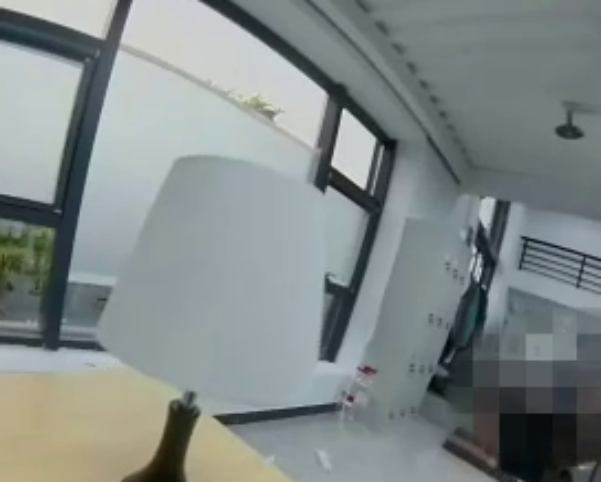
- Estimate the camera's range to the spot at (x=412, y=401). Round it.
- The depth is 312 centimetres.
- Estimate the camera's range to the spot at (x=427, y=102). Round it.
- The depth is 307 centimetres.
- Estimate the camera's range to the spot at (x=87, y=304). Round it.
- The depth is 146 centimetres.
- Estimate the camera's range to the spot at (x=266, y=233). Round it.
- The depth is 24 centimetres.
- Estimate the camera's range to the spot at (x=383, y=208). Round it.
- The depth is 340 centimetres.
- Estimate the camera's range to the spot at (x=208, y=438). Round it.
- The depth is 46 centimetres.
